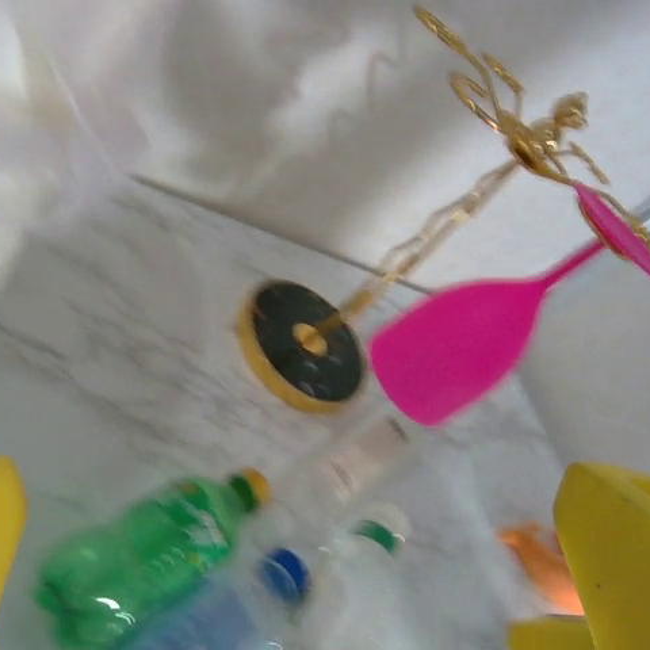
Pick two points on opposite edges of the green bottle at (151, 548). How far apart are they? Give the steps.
Physical span ≈ 15.5 cm
Edges: (55, 617), (259, 473)
Span in the image = √((259 - 55)² + (617 - 473)²) = 250 px
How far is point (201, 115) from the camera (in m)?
0.53
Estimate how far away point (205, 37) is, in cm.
46.3
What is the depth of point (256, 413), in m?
0.48
